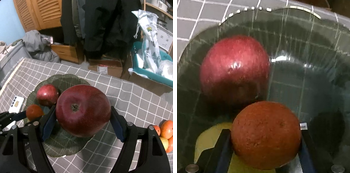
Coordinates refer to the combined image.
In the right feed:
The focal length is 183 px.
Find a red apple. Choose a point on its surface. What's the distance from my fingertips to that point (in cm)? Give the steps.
Where the fingertips would meet: pixel (263, 134), depth ~ 13.1 cm
Red apple: pixel (235, 69), depth ~ 15.4 cm
Ahead = object depth - fingertip depth = 15.4 - 13.1 = 2.3 cm
Right of the fingertips ~ -2.5 cm
Down from the fingertips ~ -4.9 cm
Total distance = sqrt(ahead**2 + right**2 + down**2) = sqrt(2.3**2 + (-2.5)**2 + (-4.9)**2) = 6.0 cm
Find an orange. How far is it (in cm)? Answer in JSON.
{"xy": [266, 135], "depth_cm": 9.5}
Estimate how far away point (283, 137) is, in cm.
9.6
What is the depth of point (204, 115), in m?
0.182
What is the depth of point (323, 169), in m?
0.075
